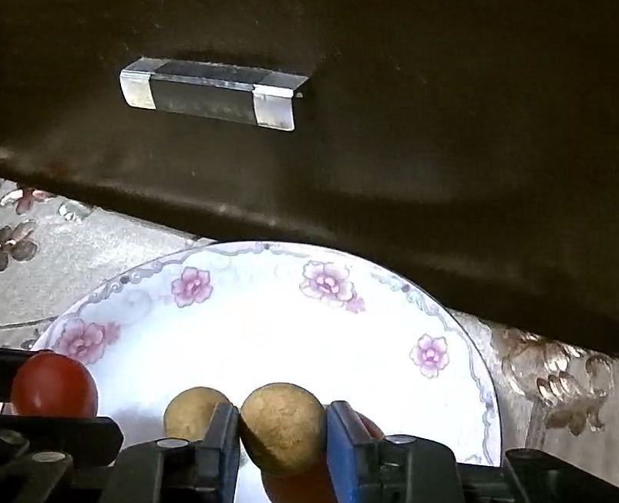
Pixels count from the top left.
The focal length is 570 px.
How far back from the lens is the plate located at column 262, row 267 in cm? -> Somewhere near 25.6 cm.
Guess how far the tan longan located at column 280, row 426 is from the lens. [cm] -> That's 12.9 cm.
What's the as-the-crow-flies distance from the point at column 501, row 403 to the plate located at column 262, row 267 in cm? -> It's about 12.1 cm.
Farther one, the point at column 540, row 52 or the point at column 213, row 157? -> The point at column 213, row 157 is further away.
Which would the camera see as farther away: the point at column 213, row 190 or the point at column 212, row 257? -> The point at column 213, row 190, by depth.
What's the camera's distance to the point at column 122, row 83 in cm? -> It's about 25.1 cm away.
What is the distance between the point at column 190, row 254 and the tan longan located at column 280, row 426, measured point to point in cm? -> Roughly 13.9 cm.
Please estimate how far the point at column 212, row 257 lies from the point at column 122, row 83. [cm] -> roughly 9.3 cm
